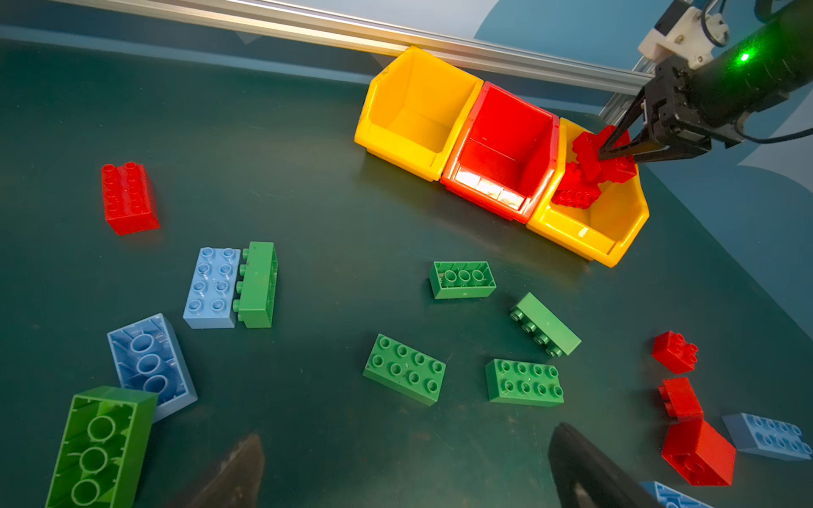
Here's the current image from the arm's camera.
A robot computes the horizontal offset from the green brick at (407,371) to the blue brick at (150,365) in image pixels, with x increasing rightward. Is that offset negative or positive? negative
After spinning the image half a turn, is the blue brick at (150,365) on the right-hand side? yes
